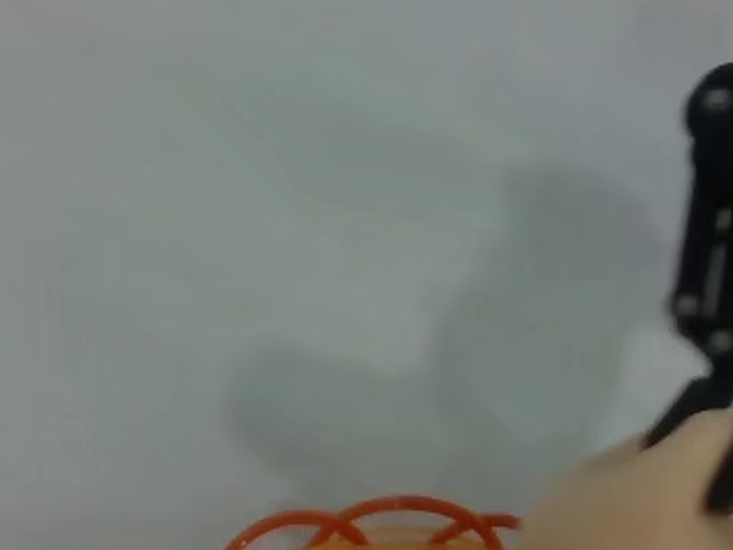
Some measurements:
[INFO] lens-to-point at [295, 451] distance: 43 cm
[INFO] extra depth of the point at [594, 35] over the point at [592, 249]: 14 cm
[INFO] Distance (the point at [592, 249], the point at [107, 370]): 21 cm
